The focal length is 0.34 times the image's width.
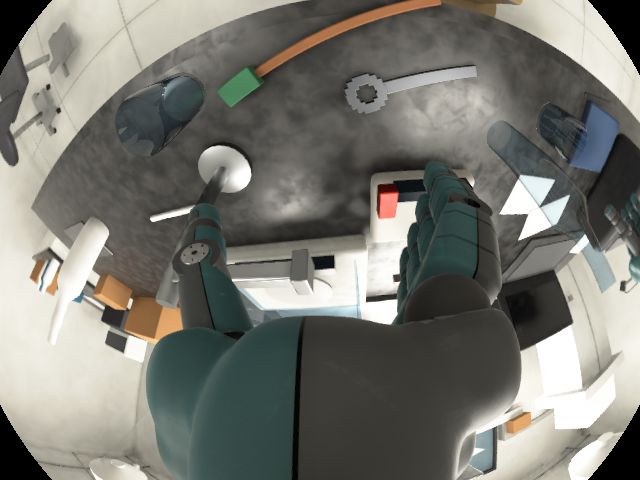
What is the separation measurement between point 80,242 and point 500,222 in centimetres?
132.9

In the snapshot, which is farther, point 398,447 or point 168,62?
point 168,62

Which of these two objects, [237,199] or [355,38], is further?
[237,199]

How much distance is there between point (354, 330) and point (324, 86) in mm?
338

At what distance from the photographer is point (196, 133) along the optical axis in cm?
31.6

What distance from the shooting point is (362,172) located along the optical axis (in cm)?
39.4

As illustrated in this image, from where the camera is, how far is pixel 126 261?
68.4 centimetres

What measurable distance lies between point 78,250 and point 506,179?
1241 millimetres

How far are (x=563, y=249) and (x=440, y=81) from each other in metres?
1.100

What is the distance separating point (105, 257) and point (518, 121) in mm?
1515

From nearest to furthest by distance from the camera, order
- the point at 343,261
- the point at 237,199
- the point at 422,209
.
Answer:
the point at 422,209 < the point at 237,199 < the point at 343,261

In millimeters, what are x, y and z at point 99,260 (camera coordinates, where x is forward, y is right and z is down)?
(700, -1138, 106)

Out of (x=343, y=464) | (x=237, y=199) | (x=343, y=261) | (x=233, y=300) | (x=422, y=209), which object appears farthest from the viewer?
(x=343, y=261)

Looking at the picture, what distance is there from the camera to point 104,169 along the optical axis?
33.5 cm

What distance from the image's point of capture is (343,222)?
50.5 centimetres

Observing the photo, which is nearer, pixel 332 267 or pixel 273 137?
pixel 273 137

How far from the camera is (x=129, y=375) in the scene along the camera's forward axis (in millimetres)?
1972

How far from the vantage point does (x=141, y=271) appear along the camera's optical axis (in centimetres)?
74.5

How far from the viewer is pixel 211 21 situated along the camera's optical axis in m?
0.574

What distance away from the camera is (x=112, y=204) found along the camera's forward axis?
1.407 ft

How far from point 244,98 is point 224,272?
29.6cm

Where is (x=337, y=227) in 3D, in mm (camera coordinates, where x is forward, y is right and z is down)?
(519, 42, -30)

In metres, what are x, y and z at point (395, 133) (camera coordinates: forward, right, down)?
(0.326, 0.129, -0.183)
